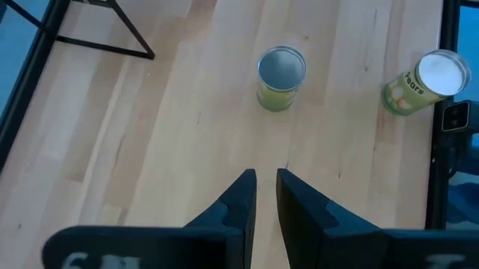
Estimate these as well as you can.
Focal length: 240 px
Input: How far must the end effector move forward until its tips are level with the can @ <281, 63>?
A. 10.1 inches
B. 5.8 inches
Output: A
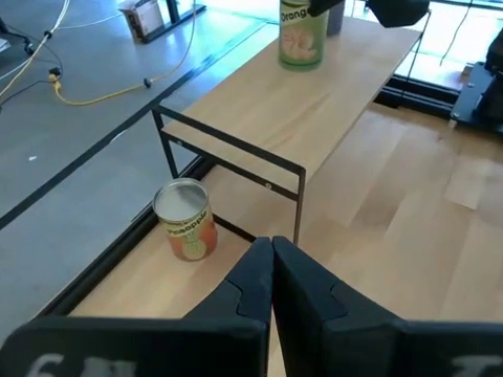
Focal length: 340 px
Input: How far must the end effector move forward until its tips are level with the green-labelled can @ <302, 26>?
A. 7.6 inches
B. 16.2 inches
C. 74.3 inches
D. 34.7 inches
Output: B
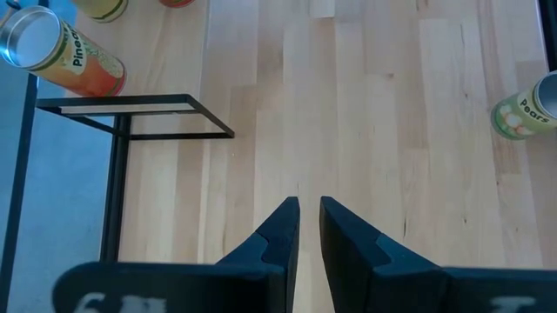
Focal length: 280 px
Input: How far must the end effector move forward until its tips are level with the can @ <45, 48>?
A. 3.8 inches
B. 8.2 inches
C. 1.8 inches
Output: B
